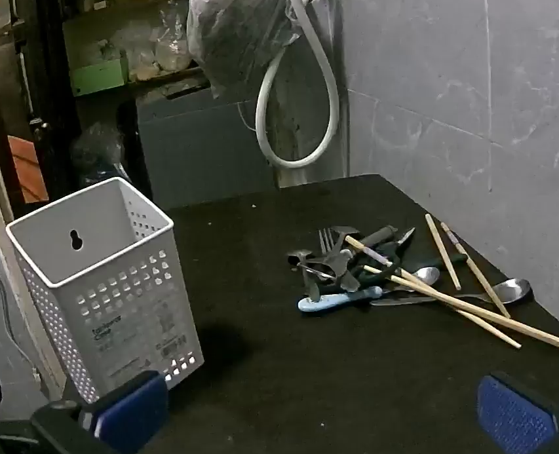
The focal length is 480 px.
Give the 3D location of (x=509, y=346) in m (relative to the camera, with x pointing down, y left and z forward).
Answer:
(0.106, -0.206, 0.394)

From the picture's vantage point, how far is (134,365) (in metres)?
0.376

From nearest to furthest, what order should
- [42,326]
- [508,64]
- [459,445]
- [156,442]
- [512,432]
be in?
[512,432] < [459,445] < [156,442] < [508,64] < [42,326]

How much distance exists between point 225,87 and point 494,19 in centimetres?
63.1

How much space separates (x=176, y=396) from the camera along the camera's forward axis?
0.400 meters

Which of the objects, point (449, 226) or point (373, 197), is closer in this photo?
point (449, 226)

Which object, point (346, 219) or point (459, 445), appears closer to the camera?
point (459, 445)

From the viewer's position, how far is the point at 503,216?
1.614 ft

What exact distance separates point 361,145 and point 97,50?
169.6 cm

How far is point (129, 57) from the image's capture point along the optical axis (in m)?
2.152

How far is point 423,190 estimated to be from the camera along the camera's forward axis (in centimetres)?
70.0

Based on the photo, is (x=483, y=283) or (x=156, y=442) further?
(x=483, y=283)

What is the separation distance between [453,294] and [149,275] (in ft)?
1.008

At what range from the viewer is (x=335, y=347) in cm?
43.7

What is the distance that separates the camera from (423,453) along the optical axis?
12.05 inches

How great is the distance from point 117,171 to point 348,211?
1.498 meters

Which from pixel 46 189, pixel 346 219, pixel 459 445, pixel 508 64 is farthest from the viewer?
pixel 46 189

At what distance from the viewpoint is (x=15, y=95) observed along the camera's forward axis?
166.0 centimetres

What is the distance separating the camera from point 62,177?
1.802 m

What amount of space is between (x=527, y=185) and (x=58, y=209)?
437mm

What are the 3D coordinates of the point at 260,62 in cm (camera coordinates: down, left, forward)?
(-31.9, 4.0, 91.0)

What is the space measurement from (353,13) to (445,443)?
777mm

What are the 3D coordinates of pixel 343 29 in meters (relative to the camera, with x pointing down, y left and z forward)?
(-0.402, -0.122, 0.924)
